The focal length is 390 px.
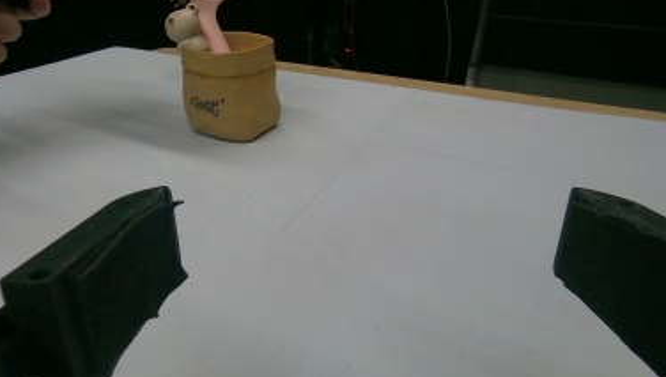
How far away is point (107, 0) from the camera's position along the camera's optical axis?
1.045 metres

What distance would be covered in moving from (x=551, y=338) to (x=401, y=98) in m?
0.303

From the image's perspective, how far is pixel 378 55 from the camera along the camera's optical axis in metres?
1.854

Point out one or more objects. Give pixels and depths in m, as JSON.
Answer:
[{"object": "cup", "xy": [229, 87], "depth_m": 0.304}]

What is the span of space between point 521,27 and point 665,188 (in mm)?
1453

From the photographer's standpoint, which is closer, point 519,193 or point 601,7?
point 519,193

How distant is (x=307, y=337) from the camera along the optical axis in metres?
0.171

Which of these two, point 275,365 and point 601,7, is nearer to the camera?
point 275,365

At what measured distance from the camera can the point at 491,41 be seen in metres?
1.547

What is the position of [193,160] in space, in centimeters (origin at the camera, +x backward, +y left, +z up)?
(-30.7, 11.1, 2.3)

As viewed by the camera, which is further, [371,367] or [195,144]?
[195,144]

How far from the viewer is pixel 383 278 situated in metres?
0.199

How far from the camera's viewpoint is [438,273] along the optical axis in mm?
202

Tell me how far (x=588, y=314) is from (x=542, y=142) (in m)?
0.184

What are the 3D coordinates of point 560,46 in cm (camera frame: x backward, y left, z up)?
(-144.4, -86.1, 53.6)

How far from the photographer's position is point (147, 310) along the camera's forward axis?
0.075 metres

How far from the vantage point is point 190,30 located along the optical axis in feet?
0.986

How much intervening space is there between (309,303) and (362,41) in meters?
1.868
